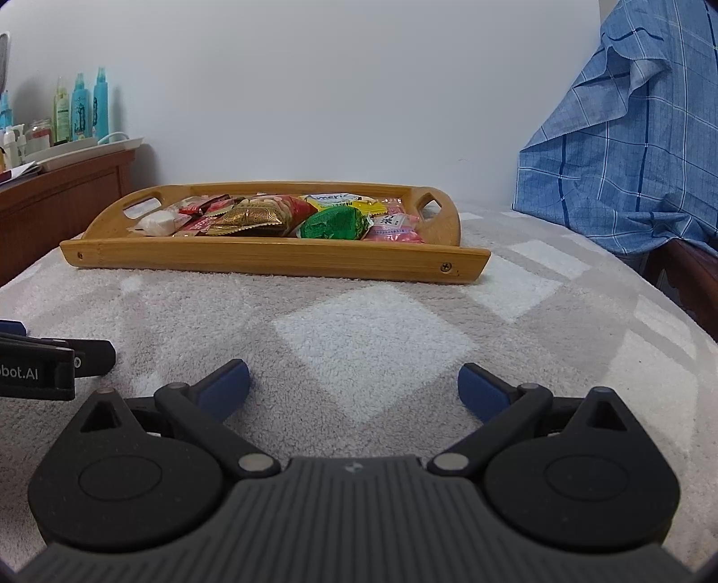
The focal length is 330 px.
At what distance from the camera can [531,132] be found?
57.9 cm

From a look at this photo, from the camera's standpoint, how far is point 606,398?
0.227 ft

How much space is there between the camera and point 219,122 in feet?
1.95

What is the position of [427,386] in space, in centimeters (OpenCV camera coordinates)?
(3.4, 4.8, 15.0)

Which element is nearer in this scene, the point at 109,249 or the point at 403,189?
the point at 109,249

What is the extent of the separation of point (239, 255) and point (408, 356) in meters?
0.14

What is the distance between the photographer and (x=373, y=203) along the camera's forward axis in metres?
0.33

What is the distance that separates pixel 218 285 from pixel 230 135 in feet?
1.72

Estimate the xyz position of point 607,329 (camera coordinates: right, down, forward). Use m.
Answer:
(0.185, 0.032, 0.192)

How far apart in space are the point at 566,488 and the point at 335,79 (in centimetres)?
67.6

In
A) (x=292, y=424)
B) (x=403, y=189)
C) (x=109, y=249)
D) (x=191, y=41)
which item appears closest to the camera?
(x=292, y=424)

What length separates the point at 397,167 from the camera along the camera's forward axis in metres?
0.63

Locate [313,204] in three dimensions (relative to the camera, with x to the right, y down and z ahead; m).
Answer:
(-0.039, -0.077, 0.313)

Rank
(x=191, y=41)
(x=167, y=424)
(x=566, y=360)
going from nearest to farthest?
(x=167, y=424) < (x=566, y=360) < (x=191, y=41)

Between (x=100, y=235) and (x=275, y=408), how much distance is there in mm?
269

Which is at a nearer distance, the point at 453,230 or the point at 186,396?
the point at 186,396

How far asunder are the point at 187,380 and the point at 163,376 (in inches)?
0.63

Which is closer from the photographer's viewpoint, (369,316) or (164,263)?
(369,316)

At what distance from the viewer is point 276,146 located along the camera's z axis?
621mm

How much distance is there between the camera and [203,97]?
568 mm

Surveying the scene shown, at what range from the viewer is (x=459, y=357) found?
16.7 cm

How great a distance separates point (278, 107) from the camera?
583 mm

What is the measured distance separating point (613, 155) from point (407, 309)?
66.3 cm
